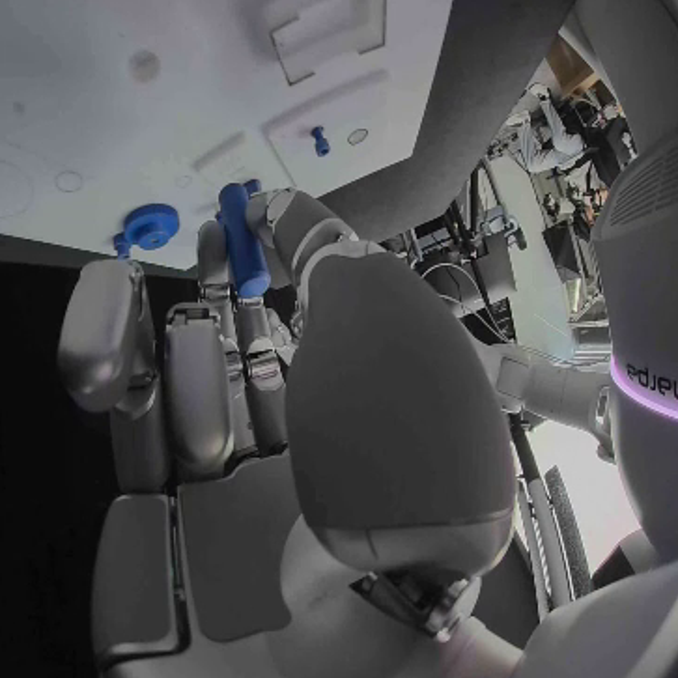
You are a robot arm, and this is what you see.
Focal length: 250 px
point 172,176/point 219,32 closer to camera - point 219,32
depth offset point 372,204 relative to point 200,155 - 11.3 inches
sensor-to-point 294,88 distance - 5.7 inches
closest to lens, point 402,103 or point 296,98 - point 296,98
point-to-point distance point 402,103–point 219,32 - 7.2 inches
